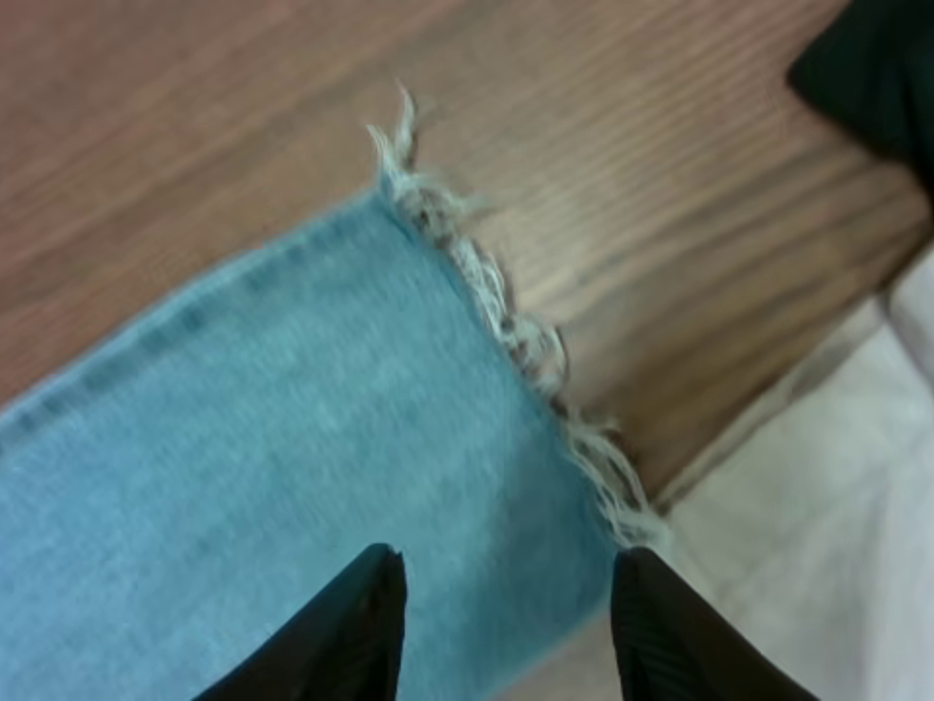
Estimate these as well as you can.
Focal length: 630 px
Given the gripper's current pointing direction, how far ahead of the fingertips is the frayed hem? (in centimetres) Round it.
Looks like 10 cm.

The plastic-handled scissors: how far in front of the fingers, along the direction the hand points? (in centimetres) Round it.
The camera can't see the plastic-handled scissors from here.

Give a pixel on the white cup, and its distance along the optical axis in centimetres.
I can't spot any white cup.

